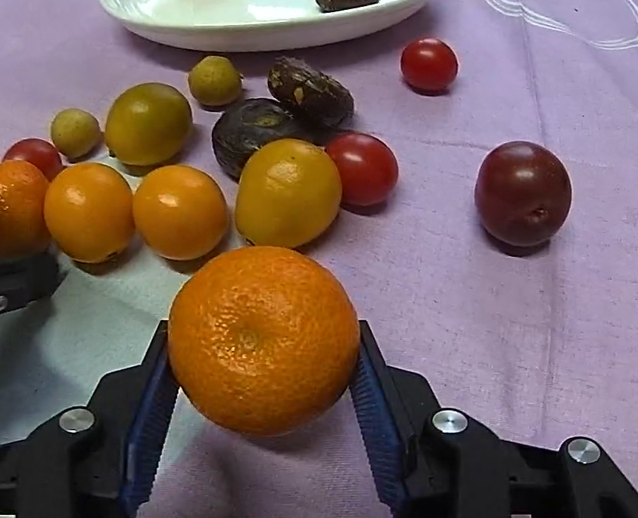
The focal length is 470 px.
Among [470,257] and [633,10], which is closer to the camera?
[470,257]

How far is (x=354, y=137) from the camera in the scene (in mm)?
178

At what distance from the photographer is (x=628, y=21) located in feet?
0.898

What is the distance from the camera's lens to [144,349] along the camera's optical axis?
150 mm

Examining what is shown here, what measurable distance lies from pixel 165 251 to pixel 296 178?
0.054m

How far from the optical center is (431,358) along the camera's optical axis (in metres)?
0.148

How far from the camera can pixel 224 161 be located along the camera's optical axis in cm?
18.8

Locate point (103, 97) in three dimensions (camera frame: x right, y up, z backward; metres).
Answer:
(-0.126, 0.094, -0.241)

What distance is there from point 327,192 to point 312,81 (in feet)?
0.197

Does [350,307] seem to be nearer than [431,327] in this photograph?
Yes

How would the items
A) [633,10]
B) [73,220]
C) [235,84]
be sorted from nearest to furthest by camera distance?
1. [73,220]
2. [235,84]
3. [633,10]

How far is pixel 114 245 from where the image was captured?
161 mm

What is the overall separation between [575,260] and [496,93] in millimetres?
112

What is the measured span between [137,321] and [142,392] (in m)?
0.080

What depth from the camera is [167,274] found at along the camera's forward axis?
6.66 inches

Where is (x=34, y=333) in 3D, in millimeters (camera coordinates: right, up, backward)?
(-107, -31, -152)

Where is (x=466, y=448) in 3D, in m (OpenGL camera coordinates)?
(0.026, -0.032, -0.072)

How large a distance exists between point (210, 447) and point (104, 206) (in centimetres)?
9.2

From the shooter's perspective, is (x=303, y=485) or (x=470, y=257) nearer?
(x=303, y=485)

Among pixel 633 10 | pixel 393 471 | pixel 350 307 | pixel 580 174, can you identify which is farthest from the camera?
pixel 633 10

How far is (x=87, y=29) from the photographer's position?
0.302 meters

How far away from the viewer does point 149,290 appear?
6.48 inches

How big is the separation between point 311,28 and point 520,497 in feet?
0.726
